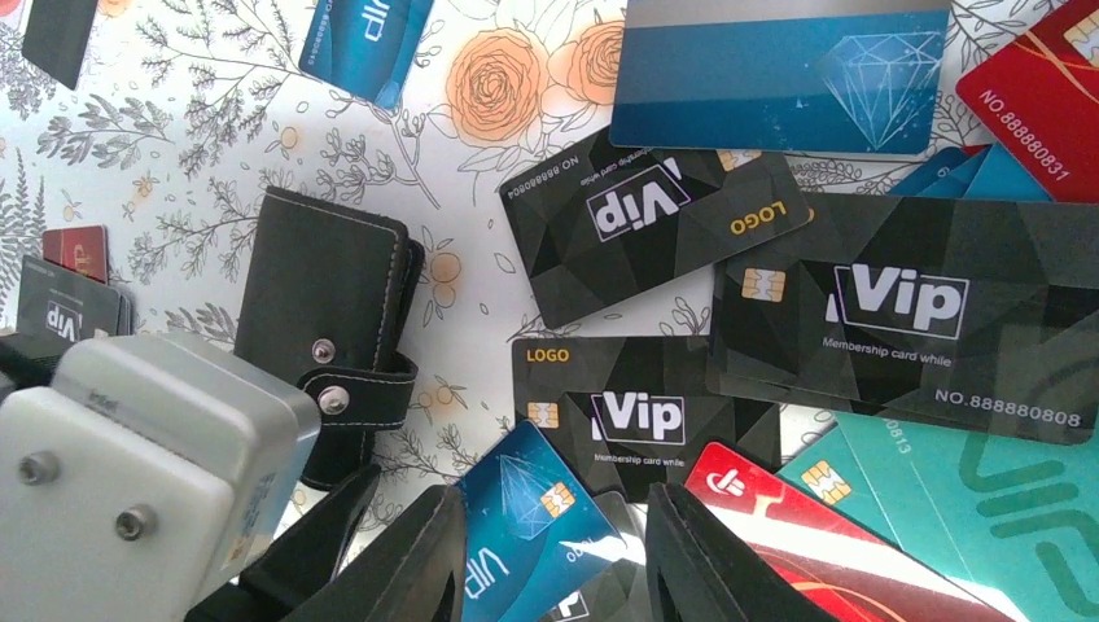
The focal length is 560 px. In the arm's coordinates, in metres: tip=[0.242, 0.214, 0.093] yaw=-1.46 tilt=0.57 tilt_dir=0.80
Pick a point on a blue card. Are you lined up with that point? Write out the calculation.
Blue card: at (547, 543)
Where the gripper would land: (669, 421)
Gap right in the picture ~ -0.041 m
Gap up in the picture ~ -0.044 m
Picture right, in the arm's axes = (cos(yaw), sin(yaw)) = (cos(-1.46), sin(-1.46)) = (0.111, -0.994)
Picture up, in the arm's axes = (-sin(yaw), cos(yaw)) = (0.994, 0.111)
Move = gap right * picture right + gap up * picture up = -0.041 * (0.111, -0.994) + (-0.044) * (0.994, 0.111) = (-0.048, 0.036) m
New position = tip + move = (0.242, 0.214) + (-0.048, 0.036) = (0.194, 0.250) m
Length of the move = sqrt((-0.048)**2 + 0.036**2) = 0.060 m
Lined up (within 0.02 m)? 0.060 >= 0.02, so no
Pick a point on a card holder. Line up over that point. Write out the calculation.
Card holder: at (337, 259)
Where the gripper would land: (669, 421)
Gap right in the picture ~ -0.113 m
Gap up in the picture ~ 0.055 m
Picture right, in the arm's axes = (cos(yaw), sin(yaw)) = (cos(-1.46), sin(-1.46)) = (0.111, -0.994)
Picture up, in the arm's axes = (-sin(yaw), cos(yaw)) = (0.994, 0.111)
Move = gap right * picture right + gap up * picture up = -0.113 * (0.111, -0.994) + 0.055 * (0.994, 0.111) = (0.042, 0.118) m
New position = tip + move = (0.242, 0.214) + (0.042, 0.118) = (0.284, 0.332) m
Length of the move = sqrt(0.042**2 + 0.118**2) = 0.125 m
Lined up before moving (within 0.02 m)? 0.125 >= 0.02, so no
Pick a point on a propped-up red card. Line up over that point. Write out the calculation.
Propped-up red card: at (1028, 90)
Where the gripper would land: (669, 421)
Gap right in the picture ~ 0.087 m
Gap up in the picture ~ 0.086 m
Picture right, in the arm's axes = (cos(yaw), sin(yaw)) = (cos(-1.46), sin(-1.46)) = (0.111, -0.994)
Picture up, in the arm's axes = (-sin(yaw), cos(yaw)) = (0.994, 0.111)
Move = gap right * picture right + gap up * picture up = 0.087 * (0.111, -0.994) + 0.086 * (0.994, 0.111) = (0.095, -0.077) m
New position = tip + move = (0.242, 0.214) + (0.095, -0.077) = (0.337, 0.137) m
Length of the move = sqrt(0.095**2 + (-0.077)**2) = 0.122 m
Lined up before moving (within 0.02 m)? 0.122 >= 0.02, so no
